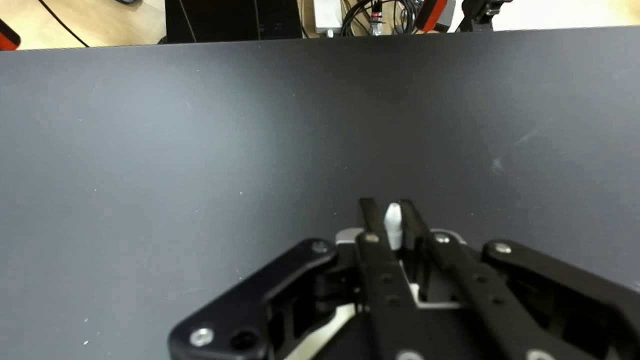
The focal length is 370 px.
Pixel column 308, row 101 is 0.0 cm above the table.
